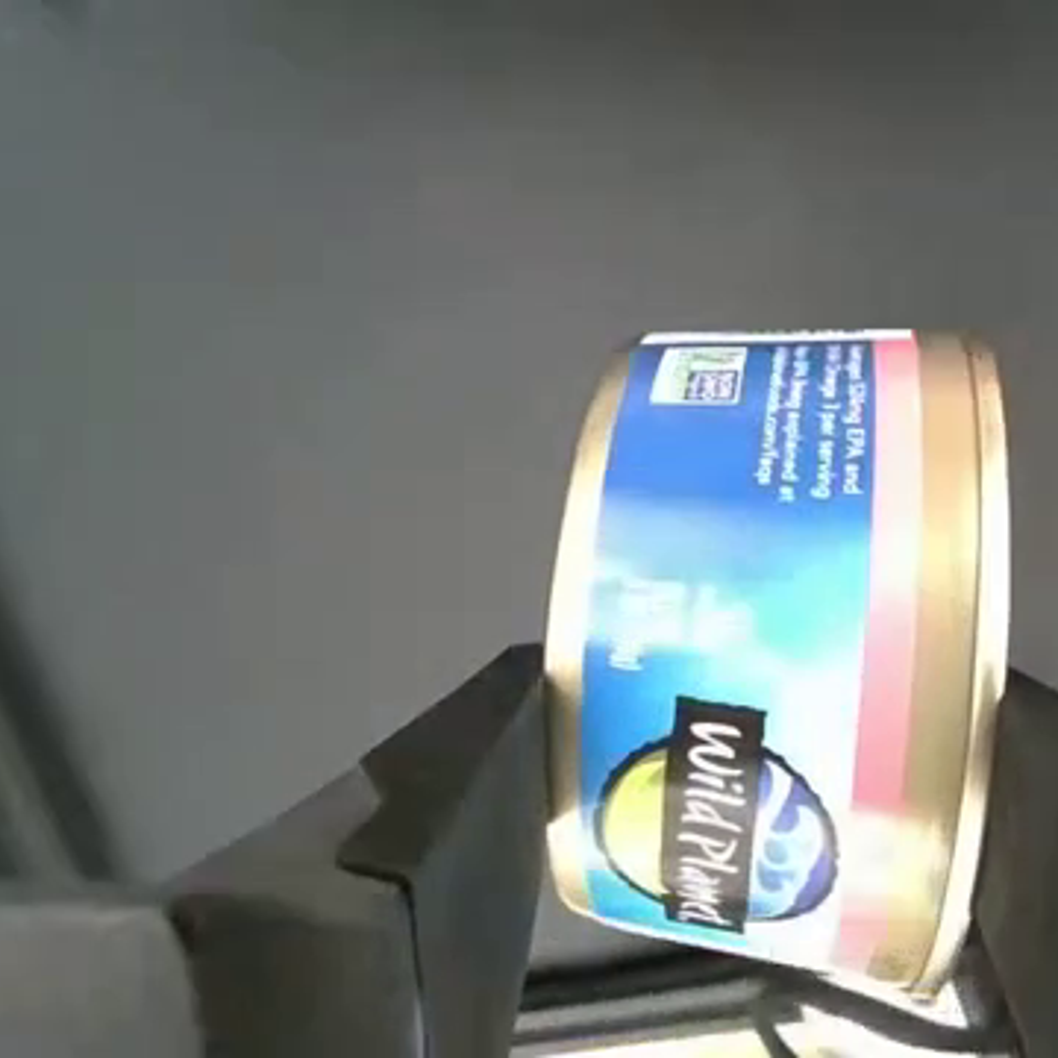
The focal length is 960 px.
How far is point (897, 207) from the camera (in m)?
0.262
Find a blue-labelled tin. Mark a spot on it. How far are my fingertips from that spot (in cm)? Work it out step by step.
Where the fingertips would meet: pixel (749, 706), depth ≈ 11.0 cm
Blue-labelled tin: pixel (771, 648), depth ≈ 8.9 cm
Ahead = object depth − fingertip depth = 8.9 − 11.0 = -2.1 cm
Right of the fingertips ≈ 0.0 cm
Down from the fingertips ≈ -0.9 cm
Total distance = √(ahead² + right² + down²) = √((-2.1)² + 0.0² + (-0.9)²) = 2.3 cm
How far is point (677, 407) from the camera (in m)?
0.101
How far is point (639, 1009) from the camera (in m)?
0.335
